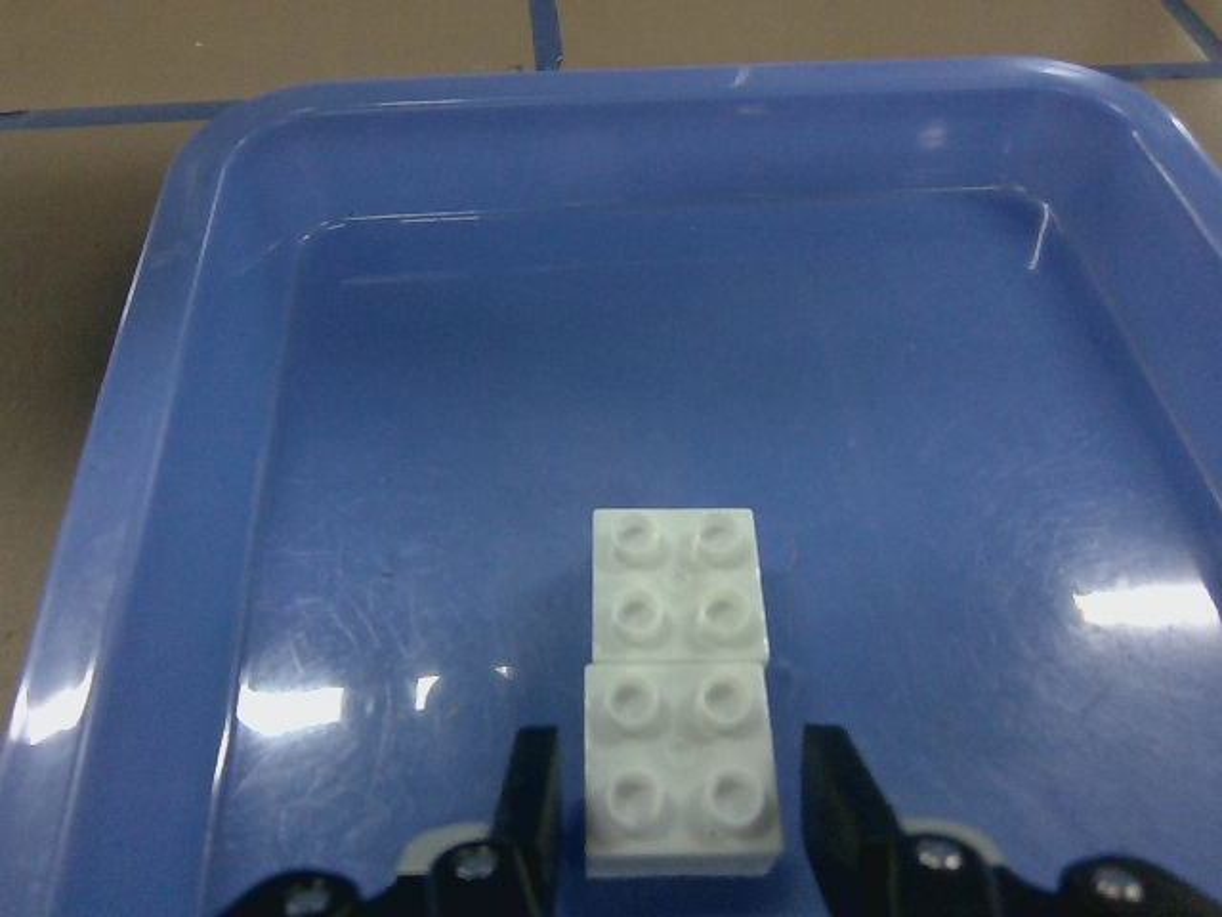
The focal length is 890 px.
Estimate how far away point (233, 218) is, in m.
0.218
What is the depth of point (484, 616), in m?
0.185
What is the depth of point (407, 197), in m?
0.251
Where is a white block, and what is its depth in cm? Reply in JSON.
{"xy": [676, 572], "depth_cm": 17.0}
